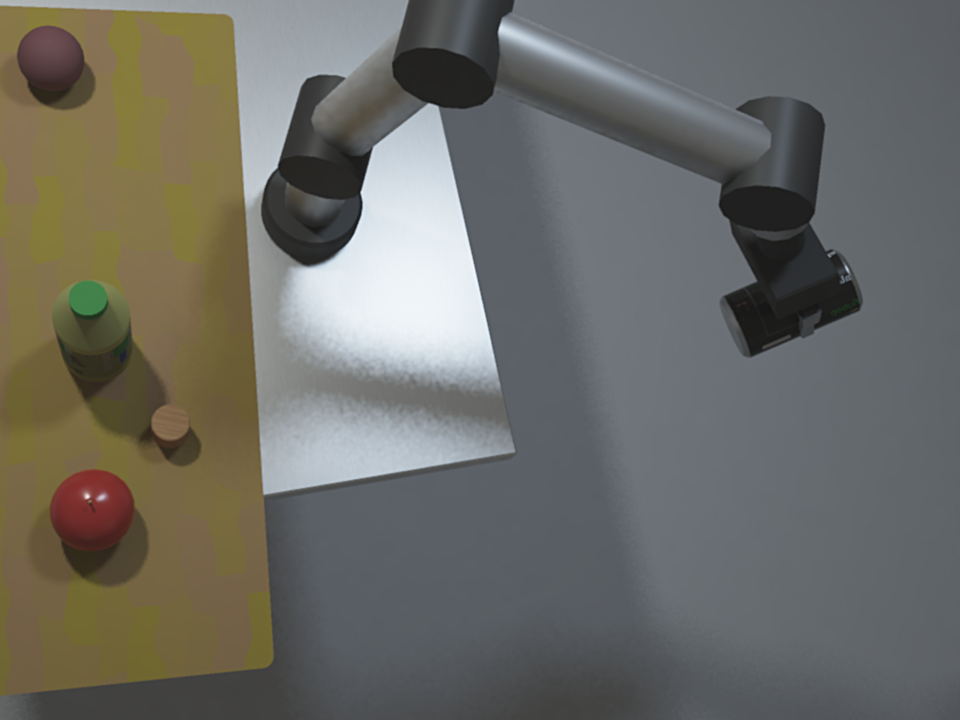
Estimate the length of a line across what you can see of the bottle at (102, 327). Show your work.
Actual span ≈ 6.0 cm
Edges: (58, 339), (130, 321)
Span in the image = sqrt((130 - 58)^2 + (339 - 321)^2) = 74 px
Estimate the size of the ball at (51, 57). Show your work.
Actual span ≈ 5.9 cm
Edges: (28, 80), (73, 36)
Span in the image = sqrt((73 - 28)^2 + (80 - 36)^2) = 63 px
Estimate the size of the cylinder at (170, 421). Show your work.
Actual span ≈ 3.9 cm
Edges: (170, 404), (170, 447)
Span in the image = 447 - 404 = 43 px
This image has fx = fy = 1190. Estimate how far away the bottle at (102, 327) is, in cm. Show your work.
Depth = focal length * actual span / span in the image = 1190 * 6.0 / 74 = 96.5 cm
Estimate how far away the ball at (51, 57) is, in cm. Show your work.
Depth = focal length * actual span / span in the image = 1190 * 5.9 / 63 = 111.4 cm
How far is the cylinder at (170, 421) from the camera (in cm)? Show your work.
Depth = focal length * actual span / span in the image = 1190 * 3.9 / 43 = 107.9 cm
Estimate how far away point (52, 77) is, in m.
1.113
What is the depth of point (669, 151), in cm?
90.1
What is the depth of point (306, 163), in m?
0.997
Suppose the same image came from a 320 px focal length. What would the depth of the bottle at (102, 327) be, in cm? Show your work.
Depth = focal length * actual span / span in the image = 320 * 6.0 / 74 = 25.9 cm
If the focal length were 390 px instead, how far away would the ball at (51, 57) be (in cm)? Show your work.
Depth = focal length * actual span / span in the image = 390 * 5.9 / 63 = 36.5 cm
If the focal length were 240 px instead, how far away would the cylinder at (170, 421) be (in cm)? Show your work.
Depth = focal length * actual span / span in the image = 240 * 3.9 / 43 = 21.8 cm
